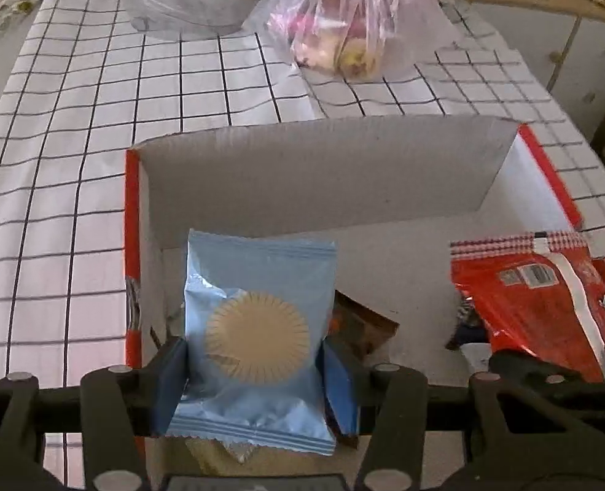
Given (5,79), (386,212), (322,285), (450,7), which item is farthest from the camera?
(450,7)

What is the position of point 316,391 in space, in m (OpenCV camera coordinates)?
(0.005, 0.044, 0.134)

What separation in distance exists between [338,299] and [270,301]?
0.455 ft

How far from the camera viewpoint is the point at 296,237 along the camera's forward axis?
0.345m

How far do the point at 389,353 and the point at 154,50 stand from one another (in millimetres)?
419

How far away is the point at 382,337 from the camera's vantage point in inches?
10.89

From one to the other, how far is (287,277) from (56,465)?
213 millimetres

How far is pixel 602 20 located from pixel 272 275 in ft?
3.086

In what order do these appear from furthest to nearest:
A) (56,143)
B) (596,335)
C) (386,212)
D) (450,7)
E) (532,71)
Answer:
(532,71) → (450,7) → (56,143) → (386,212) → (596,335)

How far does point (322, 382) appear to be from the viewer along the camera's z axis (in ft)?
0.443

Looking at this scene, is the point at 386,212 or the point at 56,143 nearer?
the point at 386,212

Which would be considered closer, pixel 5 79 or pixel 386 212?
pixel 386 212

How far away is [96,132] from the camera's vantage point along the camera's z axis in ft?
1.299

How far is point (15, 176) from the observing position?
357 mm

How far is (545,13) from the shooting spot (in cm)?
66.0

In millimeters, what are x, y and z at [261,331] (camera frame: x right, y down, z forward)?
(-12, 26, 138)

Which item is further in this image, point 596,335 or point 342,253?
point 342,253

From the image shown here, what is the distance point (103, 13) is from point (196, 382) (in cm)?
58.5

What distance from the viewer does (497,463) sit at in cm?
6.3

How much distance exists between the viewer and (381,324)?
0.284 meters

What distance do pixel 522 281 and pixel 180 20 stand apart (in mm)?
476

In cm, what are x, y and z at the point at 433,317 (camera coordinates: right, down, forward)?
(9.4, 5.1, 31.9)

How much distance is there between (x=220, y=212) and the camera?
310 millimetres
